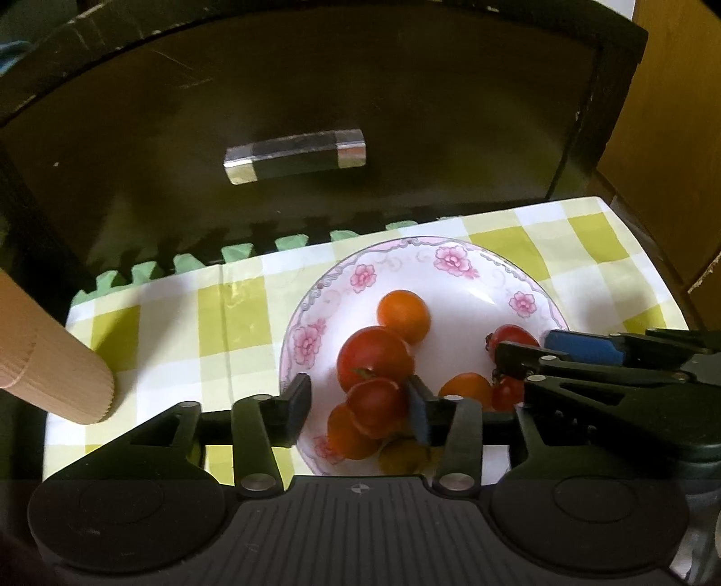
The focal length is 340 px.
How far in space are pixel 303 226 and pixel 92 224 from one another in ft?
0.603

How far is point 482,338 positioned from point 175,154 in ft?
0.792

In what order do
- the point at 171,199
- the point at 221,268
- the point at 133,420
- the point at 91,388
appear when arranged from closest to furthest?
the point at 91,388 < the point at 133,420 < the point at 171,199 < the point at 221,268

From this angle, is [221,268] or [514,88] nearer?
[514,88]

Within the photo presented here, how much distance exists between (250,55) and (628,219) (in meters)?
0.837

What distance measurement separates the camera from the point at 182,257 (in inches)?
10.17

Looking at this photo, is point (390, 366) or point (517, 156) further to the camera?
point (517, 156)

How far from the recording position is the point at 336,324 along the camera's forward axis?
0.214m

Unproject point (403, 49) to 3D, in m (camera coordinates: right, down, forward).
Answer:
(0.027, -0.149, 0.155)

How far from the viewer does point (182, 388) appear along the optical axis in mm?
205

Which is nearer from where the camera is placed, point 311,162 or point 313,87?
point 313,87

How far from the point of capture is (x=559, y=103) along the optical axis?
0.619 feet

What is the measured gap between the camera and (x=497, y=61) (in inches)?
6.36

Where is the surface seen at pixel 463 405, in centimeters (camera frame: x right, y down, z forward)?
(3.2, 3.1, 9.6)

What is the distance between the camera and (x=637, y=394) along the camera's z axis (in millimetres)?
72

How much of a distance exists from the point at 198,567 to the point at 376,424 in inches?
4.43

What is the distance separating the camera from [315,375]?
0.195 metres

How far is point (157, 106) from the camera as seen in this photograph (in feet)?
0.500

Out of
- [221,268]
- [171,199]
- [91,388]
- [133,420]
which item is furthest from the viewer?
[221,268]

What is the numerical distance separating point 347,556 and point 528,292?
208 mm

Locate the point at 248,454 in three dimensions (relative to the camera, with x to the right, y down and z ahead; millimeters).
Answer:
(-26, 36, 71)

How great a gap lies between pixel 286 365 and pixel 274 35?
7.34 inches

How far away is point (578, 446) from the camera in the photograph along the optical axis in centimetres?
6.4
